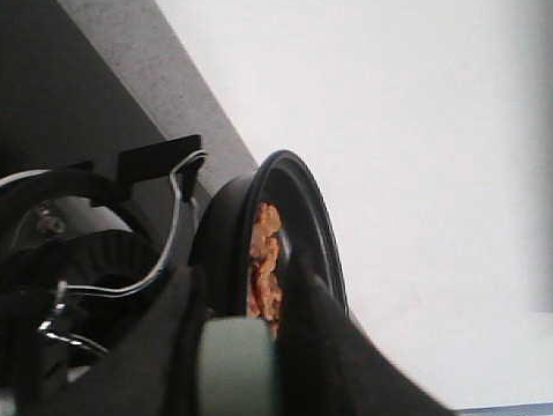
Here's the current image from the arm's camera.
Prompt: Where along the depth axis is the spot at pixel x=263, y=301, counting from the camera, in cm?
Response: I'd estimate 31.6cm.

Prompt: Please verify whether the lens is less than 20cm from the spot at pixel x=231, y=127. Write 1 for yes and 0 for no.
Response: 0

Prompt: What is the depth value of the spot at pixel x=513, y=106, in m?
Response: The spot at pixel x=513, y=106 sits about 0.489m away.

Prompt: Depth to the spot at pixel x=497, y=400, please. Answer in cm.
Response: 107.6cm.

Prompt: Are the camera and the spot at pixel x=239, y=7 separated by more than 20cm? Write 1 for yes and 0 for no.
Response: 1

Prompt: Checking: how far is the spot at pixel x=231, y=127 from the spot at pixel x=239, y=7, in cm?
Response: That's roughly 12.4cm.

